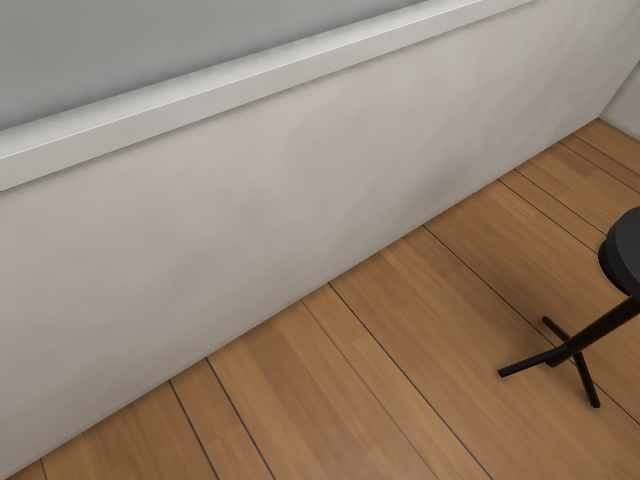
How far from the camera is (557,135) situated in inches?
80.78

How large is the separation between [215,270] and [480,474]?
982 millimetres

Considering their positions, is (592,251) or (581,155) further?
(581,155)

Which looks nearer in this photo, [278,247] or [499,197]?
[278,247]

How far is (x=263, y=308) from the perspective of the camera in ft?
4.430

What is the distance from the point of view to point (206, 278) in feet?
3.359

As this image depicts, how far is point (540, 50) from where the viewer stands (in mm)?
1279

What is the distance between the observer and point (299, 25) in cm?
73.4

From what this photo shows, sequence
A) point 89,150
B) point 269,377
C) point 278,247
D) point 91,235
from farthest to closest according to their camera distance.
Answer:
point 269,377 → point 278,247 → point 91,235 → point 89,150

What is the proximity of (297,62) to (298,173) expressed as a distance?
290 mm

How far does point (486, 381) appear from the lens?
4.386ft

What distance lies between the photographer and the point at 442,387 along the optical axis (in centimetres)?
131.7

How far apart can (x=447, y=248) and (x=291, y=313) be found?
0.719 metres

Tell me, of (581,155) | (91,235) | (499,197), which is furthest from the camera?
(581,155)

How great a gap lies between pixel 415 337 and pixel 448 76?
2.851 ft

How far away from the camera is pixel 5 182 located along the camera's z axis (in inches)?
21.72

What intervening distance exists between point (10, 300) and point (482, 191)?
1.805 metres

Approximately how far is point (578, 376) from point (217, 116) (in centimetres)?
144.2

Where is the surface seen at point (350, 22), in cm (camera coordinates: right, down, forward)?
(6.2, -44.2, 80.1)

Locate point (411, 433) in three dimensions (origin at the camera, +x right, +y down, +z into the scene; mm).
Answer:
(285, 603, 1228)

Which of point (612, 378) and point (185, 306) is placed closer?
point (185, 306)

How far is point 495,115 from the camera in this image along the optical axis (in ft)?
4.639

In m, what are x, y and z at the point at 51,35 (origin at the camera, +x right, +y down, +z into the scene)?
(-0.354, -0.269, 0.519)
